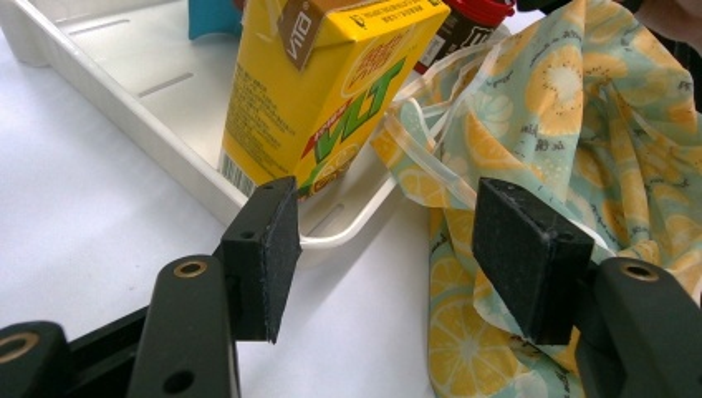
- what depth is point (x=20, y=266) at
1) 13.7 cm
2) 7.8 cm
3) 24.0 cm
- 1)
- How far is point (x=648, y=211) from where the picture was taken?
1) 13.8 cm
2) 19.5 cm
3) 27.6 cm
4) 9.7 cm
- 3)
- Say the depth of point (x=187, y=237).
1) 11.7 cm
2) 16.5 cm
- 2)
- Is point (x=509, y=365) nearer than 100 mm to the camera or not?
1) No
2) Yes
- 1)
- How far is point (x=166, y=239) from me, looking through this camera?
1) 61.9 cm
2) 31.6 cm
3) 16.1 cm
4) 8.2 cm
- 3)
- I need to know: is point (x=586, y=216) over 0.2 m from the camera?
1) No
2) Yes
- 2)
